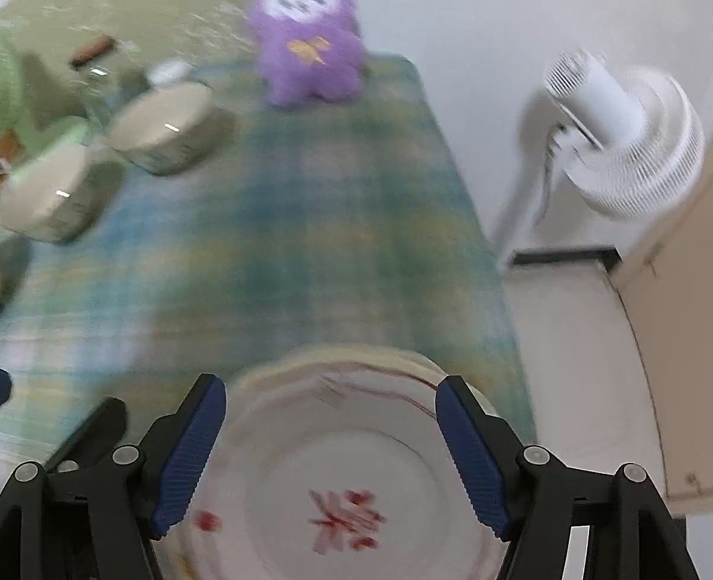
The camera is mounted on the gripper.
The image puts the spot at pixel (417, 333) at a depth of twenty-seven centimetres.
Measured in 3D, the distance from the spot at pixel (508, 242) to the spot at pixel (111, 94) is seventy-five centimetres.
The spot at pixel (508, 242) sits seventy-one centimetres from the camera.
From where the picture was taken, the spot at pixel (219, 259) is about thirty centimetres away.
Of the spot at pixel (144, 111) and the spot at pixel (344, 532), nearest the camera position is the spot at pixel (344, 532).
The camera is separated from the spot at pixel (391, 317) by twenty-seven centimetres.
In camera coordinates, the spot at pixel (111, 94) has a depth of thirty-five centimetres.
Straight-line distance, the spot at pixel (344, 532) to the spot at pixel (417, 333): fifteen centimetres.
